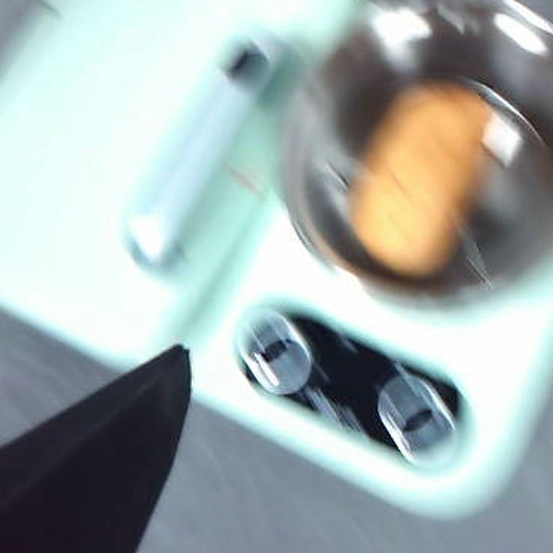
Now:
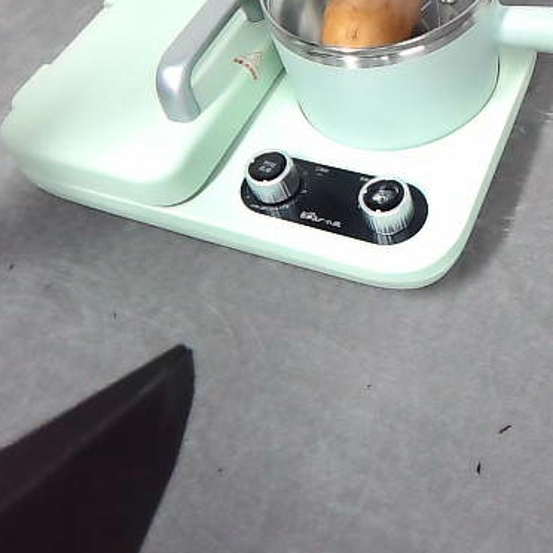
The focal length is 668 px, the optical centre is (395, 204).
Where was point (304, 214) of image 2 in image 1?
[311, 407]
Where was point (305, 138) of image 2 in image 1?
[313, 280]
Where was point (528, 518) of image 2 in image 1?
out of view
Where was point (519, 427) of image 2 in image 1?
out of view
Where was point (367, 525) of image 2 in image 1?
out of view
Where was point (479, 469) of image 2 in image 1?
out of view
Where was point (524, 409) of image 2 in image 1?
out of view
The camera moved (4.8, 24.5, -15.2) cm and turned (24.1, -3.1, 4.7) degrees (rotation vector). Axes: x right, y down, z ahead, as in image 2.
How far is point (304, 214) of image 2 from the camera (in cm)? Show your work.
Same point in image 1: (311, 407)
Lens distortion: small
Corrected for the turn = (311, 407) rotated by (-24.1, 3.1, -4.7) degrees = (365, 789)
Shift in y = 789 - 214 = 575 px
Pixels from centre = 789 - 204 = 585 px
Depth = (focal length * move down - pixels from centre * move ahead) / shift = (668 * 24.5 - 585 * (-15.2)) / 575 = (16366 - (-8892)) / 575 = 25258 / 575 = 43.9 cm
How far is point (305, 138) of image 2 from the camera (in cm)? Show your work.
Same point in image 1: (313, 280)
Lens distortion: small
Corrected for the turn = (313, 280) rotated by (-24.1, 3.1, -4.7) degrees = (360, 604)
Shift in y = 604 - 138 = 466 px
Pixels from centre = 604 - 204 = 400 px
Depth = (focal length * move down - pixels from centre * move ahead) / shift = (668 * 24.5 - 400 * (-15.2)) / 466 = (16366 - (-6080)) / 466 = 22446 / 466 = 48.2 cm
